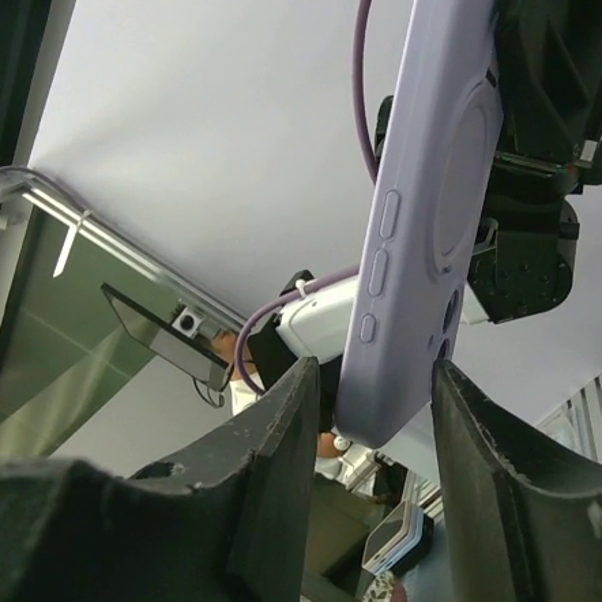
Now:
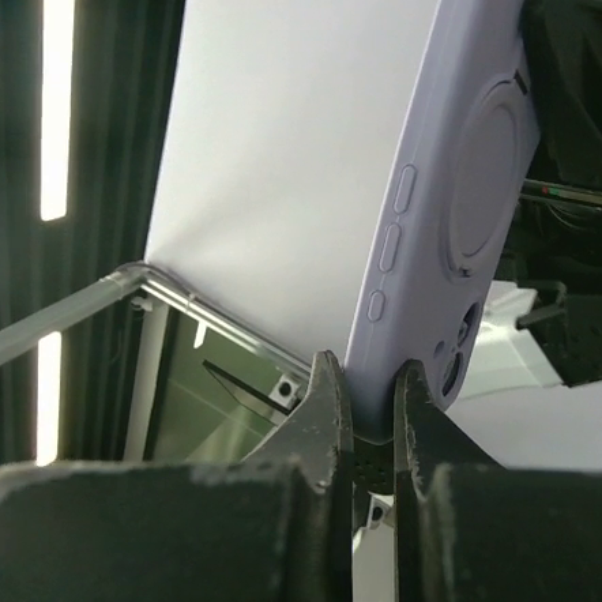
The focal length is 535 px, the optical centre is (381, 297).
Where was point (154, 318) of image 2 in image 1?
[7, 238]
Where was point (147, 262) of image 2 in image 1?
[32, 167]
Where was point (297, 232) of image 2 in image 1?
[218, 156]
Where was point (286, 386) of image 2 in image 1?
[189, 319]
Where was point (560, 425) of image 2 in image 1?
hidden
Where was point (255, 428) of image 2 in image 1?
[120, 367]
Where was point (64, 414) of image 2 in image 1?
out of view
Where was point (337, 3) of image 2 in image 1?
out of view
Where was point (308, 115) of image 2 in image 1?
[248, 29]
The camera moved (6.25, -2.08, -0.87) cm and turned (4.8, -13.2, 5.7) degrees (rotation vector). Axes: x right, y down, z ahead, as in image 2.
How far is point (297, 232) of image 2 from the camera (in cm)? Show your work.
Same point in image 1: (218, 156)
Lens distortion: small
Without the rotation = (218, 156) rotated by (-4.8, 13.2, -5.7) degrees = (337, 218)
Disparity in x = 337 - 297 = 40 px
Pixels from centre = 337 - 381 = -44 px
Depth = (focal length * move right - pixels from centre * move ahead) / disparity = (535 * 6.25 - (-44) * (-0.87)) / 40 = (3343.75 - 38.28) / 40 = 3305.47 / 40 = 82.6 cm
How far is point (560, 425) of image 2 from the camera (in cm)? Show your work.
Same point in image 1: hidden, so can't triangulate
Depth ≈ 80.9 cm
